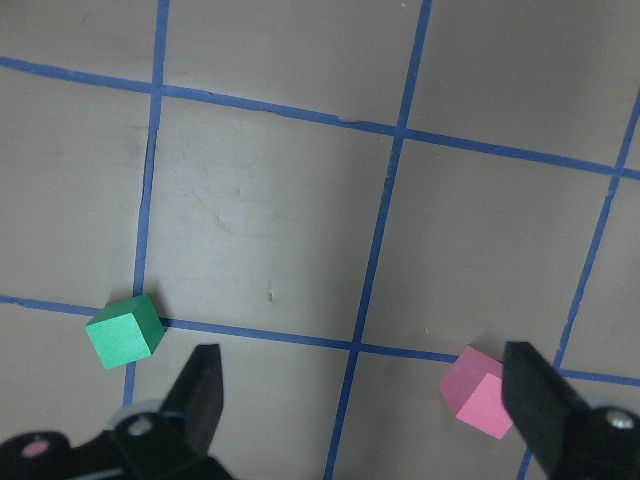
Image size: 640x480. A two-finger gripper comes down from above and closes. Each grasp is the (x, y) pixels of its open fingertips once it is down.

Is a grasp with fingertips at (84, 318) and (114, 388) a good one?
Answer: No

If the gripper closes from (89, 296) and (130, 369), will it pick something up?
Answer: Yes

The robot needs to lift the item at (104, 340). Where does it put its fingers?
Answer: [[85, 318], [172, 337]]

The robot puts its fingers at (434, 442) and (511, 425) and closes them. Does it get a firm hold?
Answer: No

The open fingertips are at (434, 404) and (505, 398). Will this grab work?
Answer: Yes

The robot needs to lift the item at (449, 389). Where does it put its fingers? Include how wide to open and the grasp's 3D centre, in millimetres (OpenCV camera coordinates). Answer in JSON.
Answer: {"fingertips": [[449, 411], [500, 358]], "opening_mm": 81, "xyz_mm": [160, 160, 510]}

